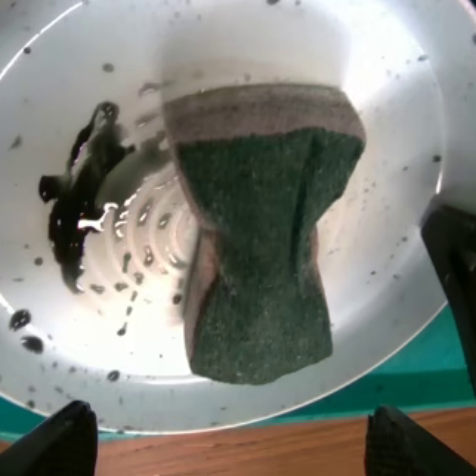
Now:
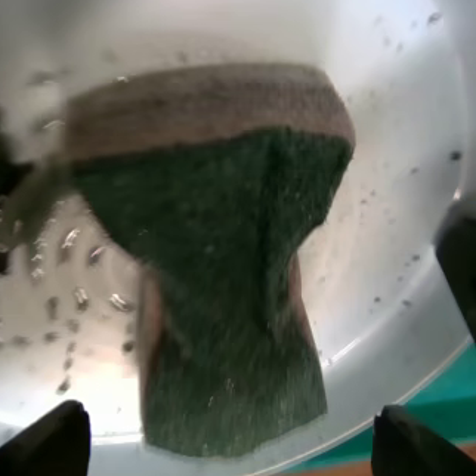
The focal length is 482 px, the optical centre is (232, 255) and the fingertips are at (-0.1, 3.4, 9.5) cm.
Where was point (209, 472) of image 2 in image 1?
[229, 412]
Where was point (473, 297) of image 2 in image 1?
[449, 265]
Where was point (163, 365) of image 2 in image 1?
[213, 304]
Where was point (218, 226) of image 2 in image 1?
[274, 192]
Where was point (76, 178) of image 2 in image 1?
[179, 154]
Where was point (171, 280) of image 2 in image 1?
[237, 230]
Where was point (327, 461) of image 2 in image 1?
[325, 415]
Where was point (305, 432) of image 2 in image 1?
[313, 375]
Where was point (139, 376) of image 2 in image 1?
[187, 320]
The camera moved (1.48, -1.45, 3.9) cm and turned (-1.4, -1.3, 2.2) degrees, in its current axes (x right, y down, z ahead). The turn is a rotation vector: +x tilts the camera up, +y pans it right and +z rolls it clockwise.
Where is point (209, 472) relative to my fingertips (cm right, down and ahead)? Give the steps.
Match in image 1: (229, 412)
Lens distortion: small
With the camera's turn undone = (229, 412) rotated by (1.4, 1.3, -2.2) degrees = (246, 399)
Shift in y = 399 - 472 = -73 px
Pixels from centre = 399 - 255 = 144 px
Depth = (focal length · move down - pixels from centre · move ahead) / shift = (482 · (-1.45) - 144 · 3.9) / (-73) = (-698.9 - 561.6) / (-73) = -1260.5 / (-73) = 17.3 cm
Right of the camera = (x - centre x) · depth / focal length = (209 - 232) · 17.3 / 482 = -0.8 cm
Down from the camera = (y - centre y) · depth / focal length = (472 - 255) · 17.3 / 482 = 7.8 cm
From the fingertips = (right, down, depth) - fingertips = (-0.8, 7.8, 17.3) - (-0.1, 3.4, 9.5) = (-0.7, 4.4, 7.8) cm
Between the fingers? no
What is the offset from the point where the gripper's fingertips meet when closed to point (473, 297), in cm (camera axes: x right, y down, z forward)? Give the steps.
Match in image 1: (449, 265)
Lens distortion: small
With the camera's turn undone = (449, 265) rotated by (1.4, 1.3, -2.2) degrees = (462, 245)
Shift in y = 245 - 297 = -52 px
Pixels from centre = 245 - 255 = -10 px
Depth = (focal length · move down - pixels from centre · move ahead) / shift = (482 · (-1.45) - (-10) · 3.9) / (-52) = (-698.9 - (-39)) / (-52) = -659.9 / (-52) = 12.7 cm
Right of the camera = (x - centre x) · depth / focal length = (473 - 232) · 12.7 / 482 = 6.3 cm
Down from the camera = (y - centre y) · depth / focal length = (297 - 255) · 12.7 / 482 = 1.1 cm
From the fingertips = (right, down, depth) - fingertips = (6.3, 1.1, 12.7) - (-0.1, 3.4, 9.5) = (6.4, -2.3, 3.2) cm
Between the fingers? no
